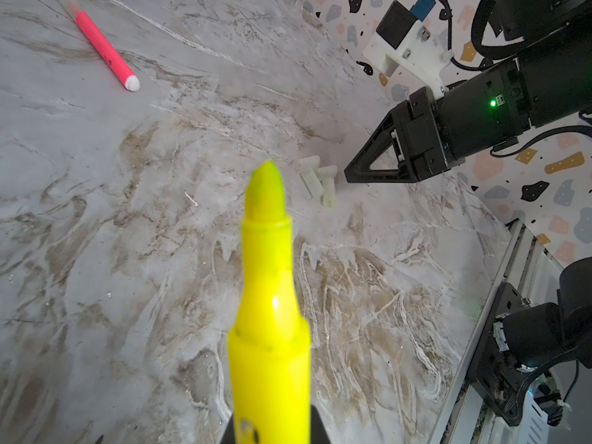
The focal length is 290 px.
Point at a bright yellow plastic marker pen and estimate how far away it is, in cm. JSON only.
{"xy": [269, 309], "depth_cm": 5.3}
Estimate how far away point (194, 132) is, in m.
0.32
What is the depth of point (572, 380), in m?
0.41
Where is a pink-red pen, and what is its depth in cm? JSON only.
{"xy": [70, 6], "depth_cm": 31.4}
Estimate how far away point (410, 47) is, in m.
0.26
